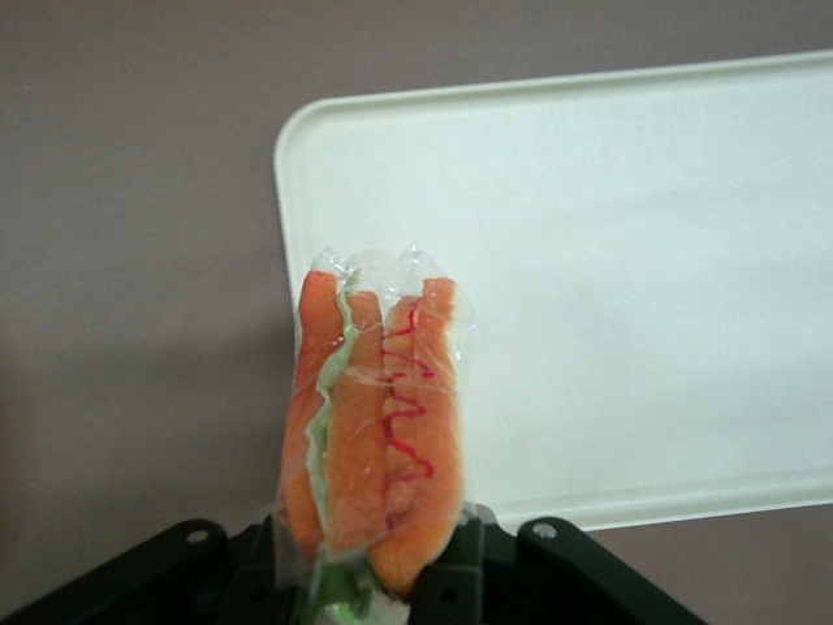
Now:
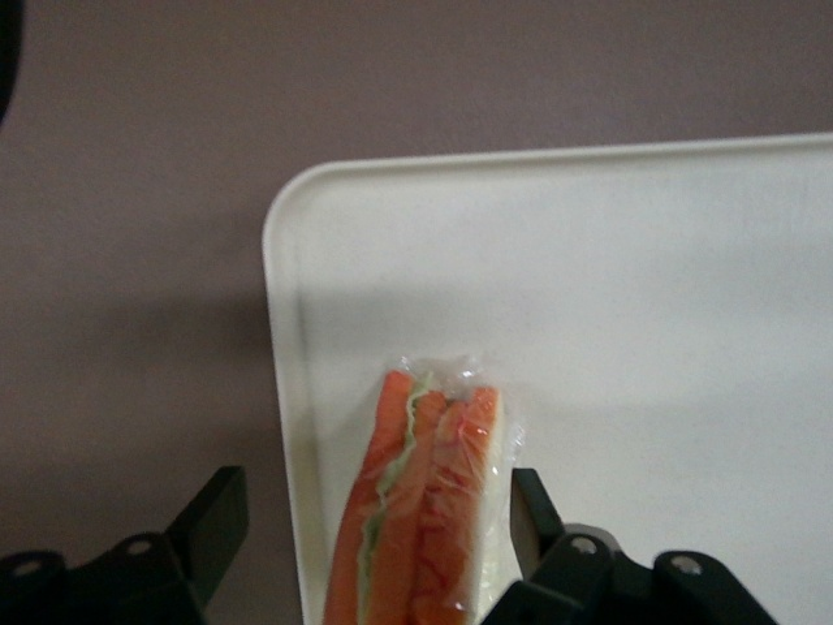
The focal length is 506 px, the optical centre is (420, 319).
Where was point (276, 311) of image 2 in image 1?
[286, 219]
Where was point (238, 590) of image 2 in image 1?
[263, 451]
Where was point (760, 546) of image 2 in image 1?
[669, 391]
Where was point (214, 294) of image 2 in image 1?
[236, 210]
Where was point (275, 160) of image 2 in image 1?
[280, 102]
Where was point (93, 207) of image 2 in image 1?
[139, 144]
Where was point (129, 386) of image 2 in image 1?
[171, 286]
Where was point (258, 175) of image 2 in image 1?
[267, 114]
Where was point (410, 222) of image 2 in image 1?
[386, 145]
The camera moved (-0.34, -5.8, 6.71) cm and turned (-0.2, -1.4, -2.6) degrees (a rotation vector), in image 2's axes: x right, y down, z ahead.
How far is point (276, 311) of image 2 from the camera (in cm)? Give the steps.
Same point in image 1: (286, 219)
Lens distortion: small
With the camera's turn undone = (286, 219) rotated by (0.2, 1.4, 2.6) degrees = (304, 212)
Parallax in y = 212 - 311 = -99 px
Pixels from centre = 212 - 319 = -107 px
Depth = (focal length * move down - pixels from centre * move ahead) / parallax = (506 * (-5.8) - (-107) * 6.71) / (-99) = (-2934.8 - (-717.97)) / (-99) = -2216.83 / (-99) = 22.4 cm
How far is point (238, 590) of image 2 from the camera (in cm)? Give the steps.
Same point in image 1: (263, 451)
Lens distortion: small
With the camera's turn undone = (263, 451) rotated by (0.2, 1.4, 2.6) degrees = (271, 441)
Parallax in y = 441 - 590 = -149 px
Pixels from centre = 441 - 319 = 122 px
Depth = (focal length * move down - pixels from centre * move ahead) / parallax = (506 * (-5.8) - 122 * 6.71) / (-149) = (-2934.8 - 818.62) / (-149) = -3753.42 / (-149) = 25.2 cm
